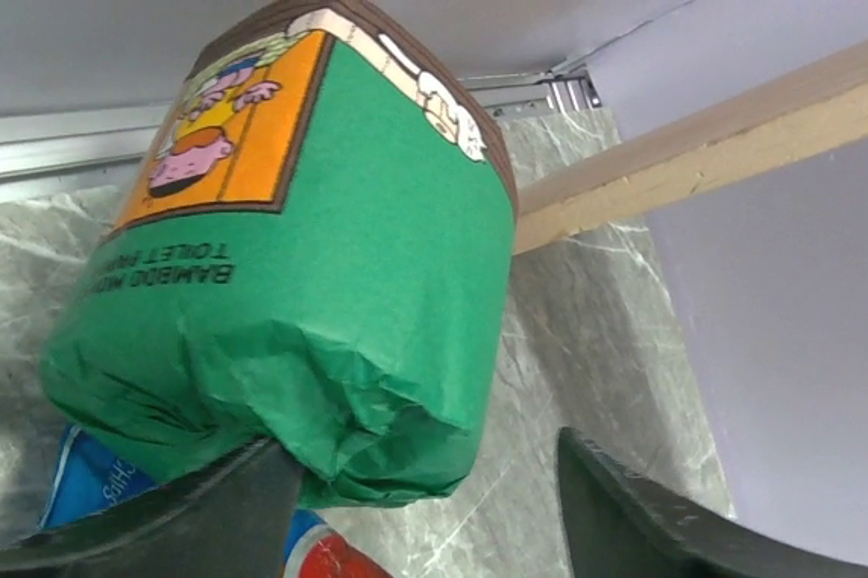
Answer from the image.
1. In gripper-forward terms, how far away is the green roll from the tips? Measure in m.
0.014 metres.
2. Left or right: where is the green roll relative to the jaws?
Left.
